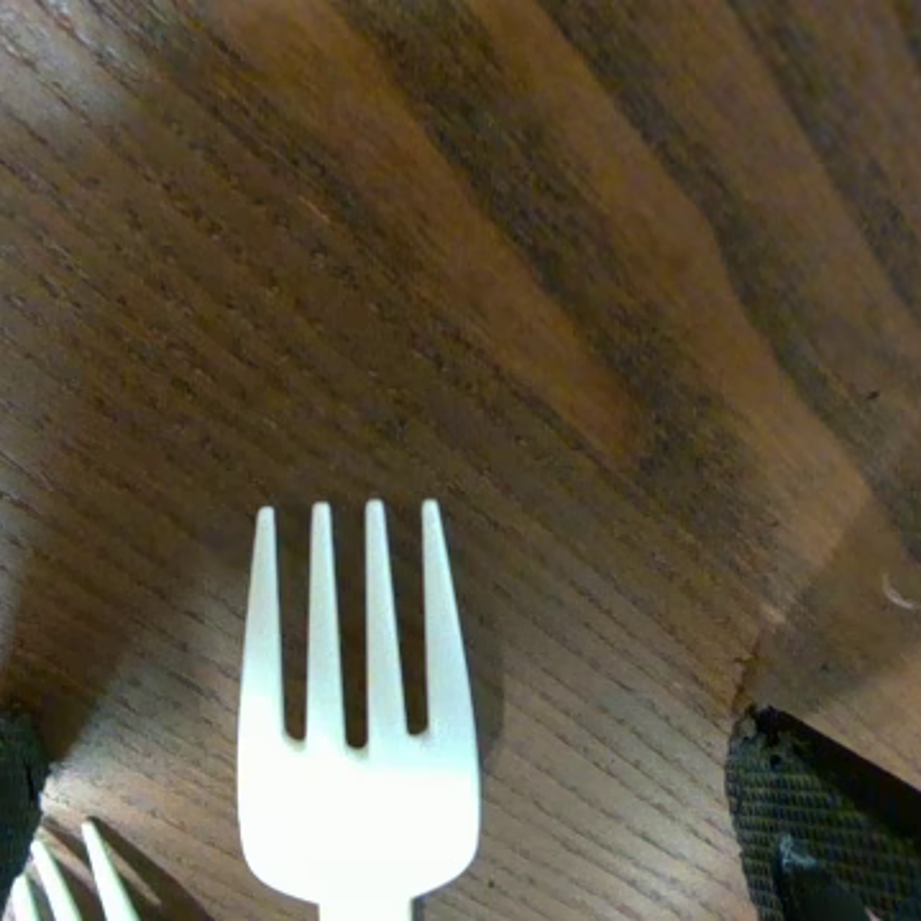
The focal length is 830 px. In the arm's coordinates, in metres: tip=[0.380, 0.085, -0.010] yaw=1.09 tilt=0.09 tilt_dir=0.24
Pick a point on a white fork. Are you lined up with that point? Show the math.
White fork: at (359, 817)
Spot straight below the gripper: (366, 755)
Error right in the image ≈ 0.000 m
Error up in the image ≈ -0.004 m
Image right, in the arm's axes = (cos(yaw), sin(yaw)) = (cos(1.09), sin(1.09)) = (0.462, 0.887)
Image up, in the arm's axes = (-sin(yaw), cos(yaw)) = (-0.887, 0.462)
Move = error right · image right + error up · image up = 0.000 · (0.462, 0.887) + (-0.004) · (-0.887, 0.462) = (0.004, -0.002) m
Goal = tip + move = (0.380, 0.085) + (0.004, -0.002) = (0.384, 0.083) m
Distance to move = √(0.004² + (-0.002)²) = 0.004 m
Lined up (within 0.02 m)? 0.004 < 0.02, so yes
